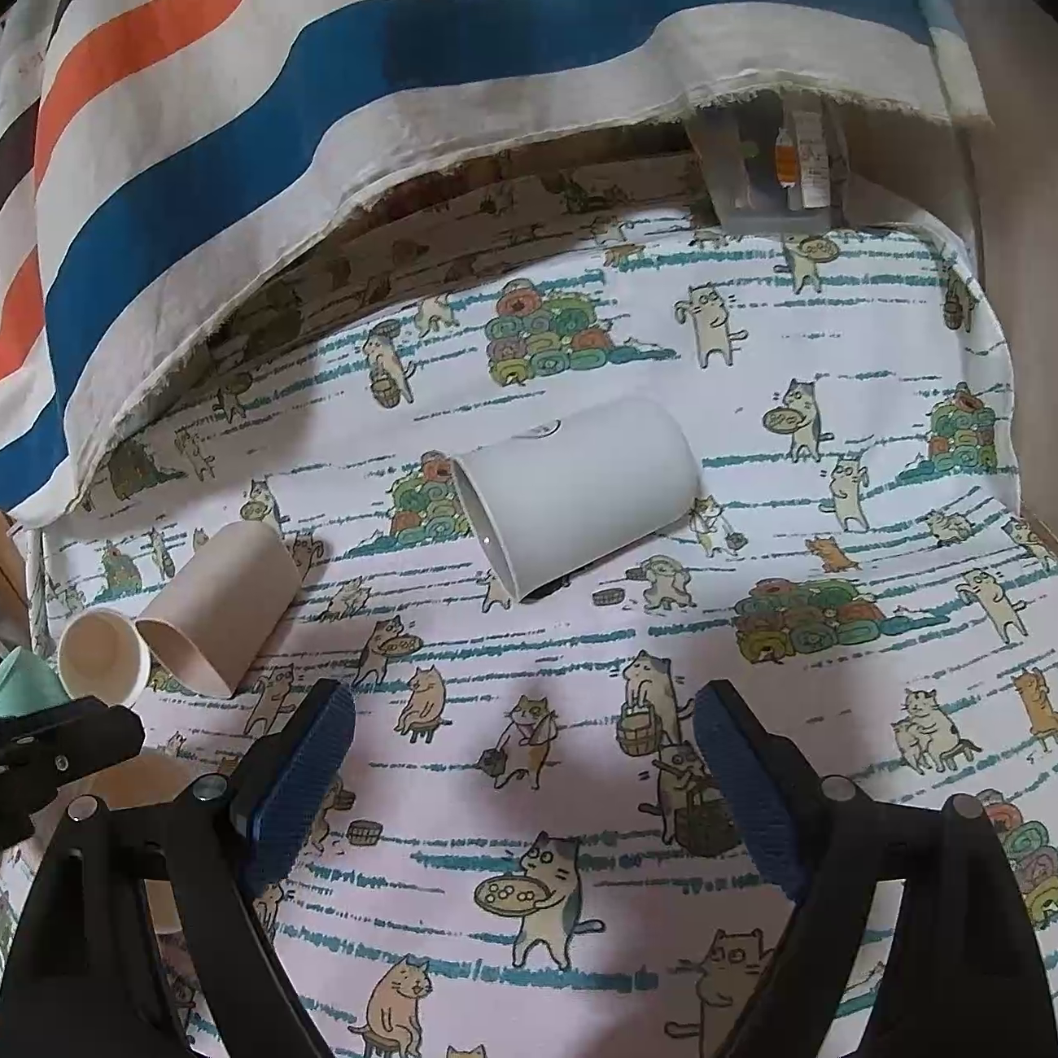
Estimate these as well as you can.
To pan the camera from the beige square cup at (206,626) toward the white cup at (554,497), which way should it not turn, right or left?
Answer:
left
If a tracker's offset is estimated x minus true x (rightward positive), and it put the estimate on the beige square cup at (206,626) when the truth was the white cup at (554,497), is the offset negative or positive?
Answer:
negative
